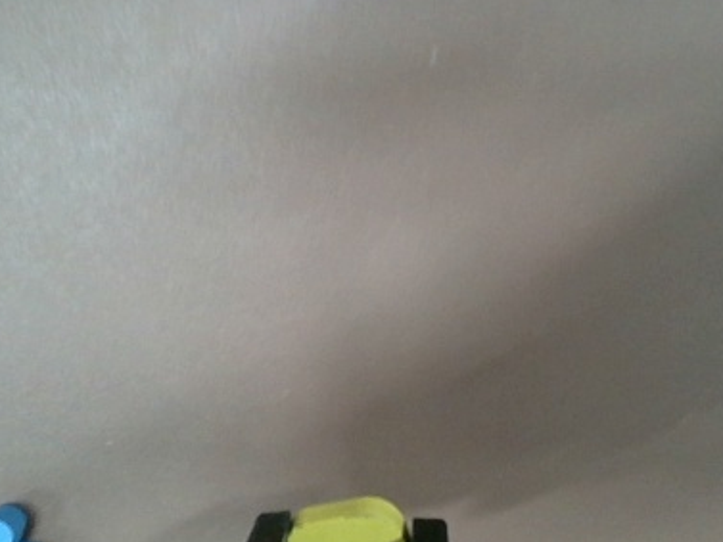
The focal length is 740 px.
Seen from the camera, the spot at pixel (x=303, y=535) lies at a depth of 0.147 m.
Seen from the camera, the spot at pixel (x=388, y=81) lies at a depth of 0.163 m.
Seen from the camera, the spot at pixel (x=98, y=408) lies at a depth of 0.183 m.
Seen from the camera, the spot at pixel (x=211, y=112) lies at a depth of 0.165 m.
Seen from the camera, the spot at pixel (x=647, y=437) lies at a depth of 0.182 m.
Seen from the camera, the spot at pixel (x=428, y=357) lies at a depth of 0.178 m.
